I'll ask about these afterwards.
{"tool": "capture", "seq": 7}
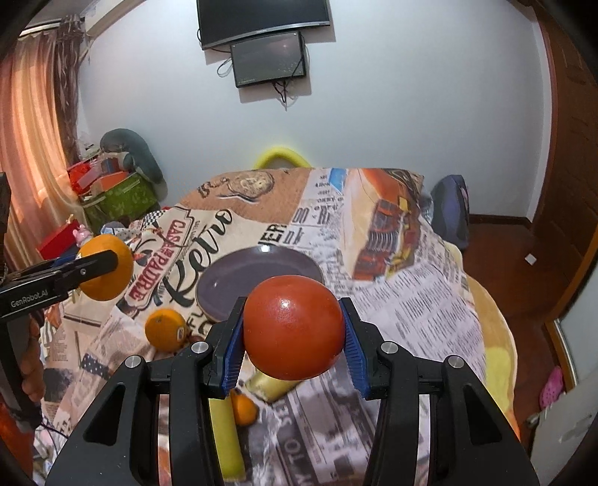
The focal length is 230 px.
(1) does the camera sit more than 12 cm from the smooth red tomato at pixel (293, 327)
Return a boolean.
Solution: False
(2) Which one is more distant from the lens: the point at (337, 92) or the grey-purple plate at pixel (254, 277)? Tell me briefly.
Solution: The point at (337, 92).
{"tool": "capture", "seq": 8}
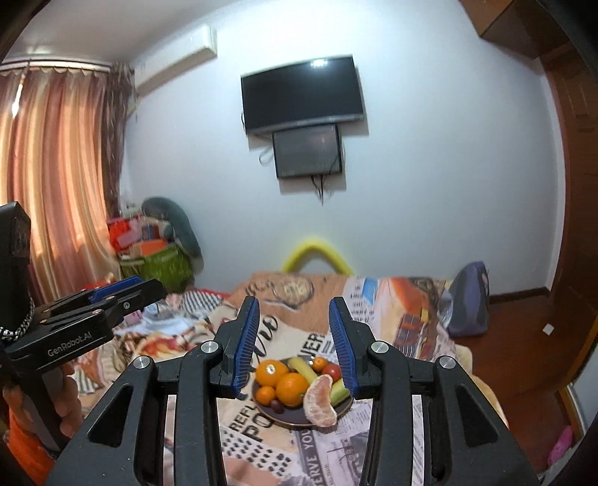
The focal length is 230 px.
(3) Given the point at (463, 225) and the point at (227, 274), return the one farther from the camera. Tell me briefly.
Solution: The farther one is the point at (227, 274).
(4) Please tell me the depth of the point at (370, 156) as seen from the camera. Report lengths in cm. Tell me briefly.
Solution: 122.6 cm from the camera.
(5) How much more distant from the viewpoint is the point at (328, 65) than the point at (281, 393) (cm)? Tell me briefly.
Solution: Roughly 70.8 cm farther from the camera.
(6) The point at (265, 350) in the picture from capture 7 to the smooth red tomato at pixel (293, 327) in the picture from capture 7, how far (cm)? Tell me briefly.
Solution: Estimated: 1.5 cm.
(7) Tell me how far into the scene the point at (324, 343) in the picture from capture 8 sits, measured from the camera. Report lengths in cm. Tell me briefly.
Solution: Roughly 53.0 cm from the viewpoint.
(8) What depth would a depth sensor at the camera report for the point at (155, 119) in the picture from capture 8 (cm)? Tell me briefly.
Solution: About 148.8 cm.
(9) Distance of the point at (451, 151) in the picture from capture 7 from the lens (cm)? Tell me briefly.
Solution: The depth is 110.8 cm.
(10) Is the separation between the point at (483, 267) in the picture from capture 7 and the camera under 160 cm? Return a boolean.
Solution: True
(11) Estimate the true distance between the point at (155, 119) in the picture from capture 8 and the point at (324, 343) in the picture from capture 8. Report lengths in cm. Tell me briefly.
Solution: Best guess: 206.1 cm.
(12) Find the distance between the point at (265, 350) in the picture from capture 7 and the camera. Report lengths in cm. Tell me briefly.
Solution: Around 8.4 cm.
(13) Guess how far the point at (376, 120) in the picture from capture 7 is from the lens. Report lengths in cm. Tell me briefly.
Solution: The point at (376, 120) in the picture from capture 7 sits about 110.4 cm away.
